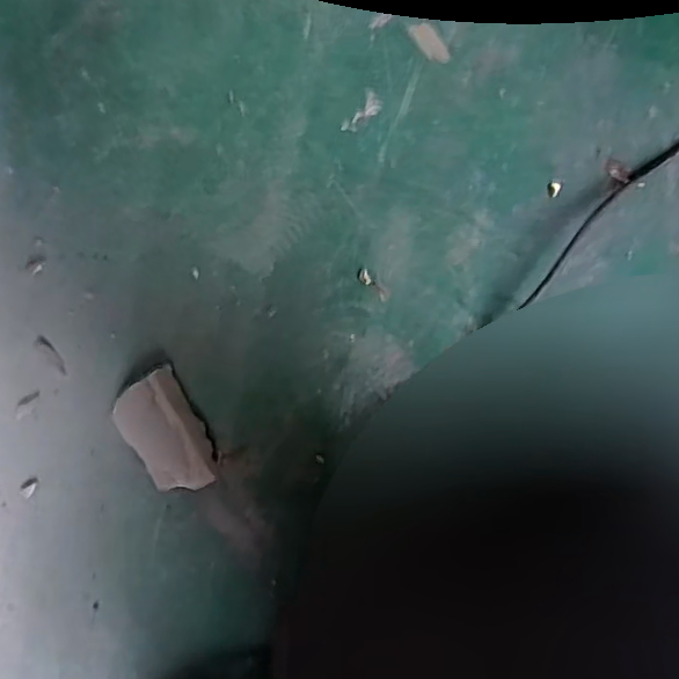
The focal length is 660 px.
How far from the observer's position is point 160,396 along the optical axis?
0.543 meters

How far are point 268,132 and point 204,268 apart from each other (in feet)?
0.390

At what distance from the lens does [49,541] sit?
0.580m

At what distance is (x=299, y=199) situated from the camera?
20.51 inches

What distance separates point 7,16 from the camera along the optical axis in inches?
20.97

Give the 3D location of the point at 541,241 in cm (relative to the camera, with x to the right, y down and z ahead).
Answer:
(15.2, -7.4, 49.4)

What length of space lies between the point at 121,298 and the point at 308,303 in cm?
15.8

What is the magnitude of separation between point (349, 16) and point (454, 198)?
0.159 m

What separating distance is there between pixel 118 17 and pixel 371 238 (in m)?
0.265

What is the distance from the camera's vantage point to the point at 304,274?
0.526 m

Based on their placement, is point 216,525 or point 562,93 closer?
point 562,93

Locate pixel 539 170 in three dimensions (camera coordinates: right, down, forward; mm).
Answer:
(152, -128, 498)

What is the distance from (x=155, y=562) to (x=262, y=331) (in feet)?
0.737

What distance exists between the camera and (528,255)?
1.632 feet

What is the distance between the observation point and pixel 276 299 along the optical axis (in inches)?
20.90

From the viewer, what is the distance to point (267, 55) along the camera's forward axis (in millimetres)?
509

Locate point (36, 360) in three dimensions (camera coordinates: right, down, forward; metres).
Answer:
(-0.258, 0.018, 0.560)

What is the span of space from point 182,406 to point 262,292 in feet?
0.382

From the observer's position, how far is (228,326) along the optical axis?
53.7cm

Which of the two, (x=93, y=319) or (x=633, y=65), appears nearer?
(x=633, y=65)
